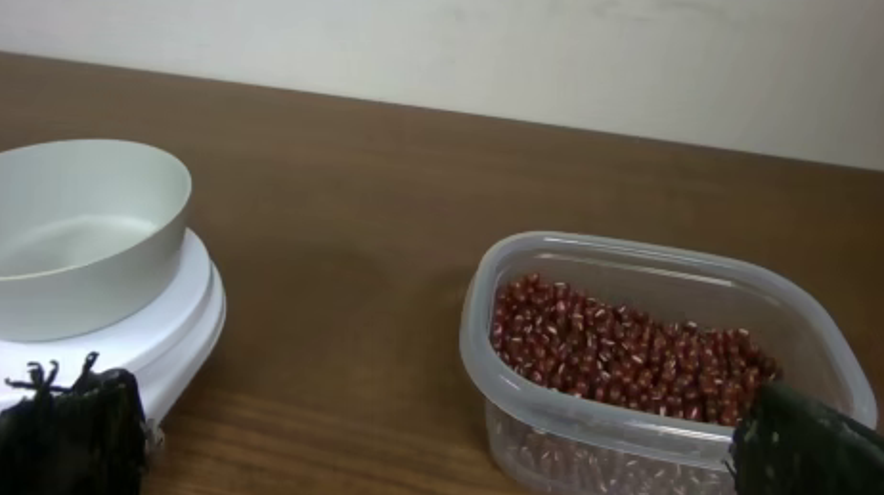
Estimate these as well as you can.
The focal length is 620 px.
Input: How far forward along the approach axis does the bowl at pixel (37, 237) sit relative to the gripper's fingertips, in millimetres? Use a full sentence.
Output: Along the tool axis, the bowl at pixel (37, 237) sits beyond the tool tip by 210 mm.
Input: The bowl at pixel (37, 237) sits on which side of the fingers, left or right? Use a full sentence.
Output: Aligning the TCP with the bowl at pixel (37, 237) requires a shift to the left.
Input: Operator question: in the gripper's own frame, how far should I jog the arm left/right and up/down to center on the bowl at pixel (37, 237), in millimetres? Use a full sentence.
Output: In gripper coordinates, pointing the fingers straight at the bowl at pixel (37, 237) calls for a shift of 220 mm left and 92 mm down.
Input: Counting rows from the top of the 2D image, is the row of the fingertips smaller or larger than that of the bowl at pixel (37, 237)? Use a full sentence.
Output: The row number is larger for the fingertips.
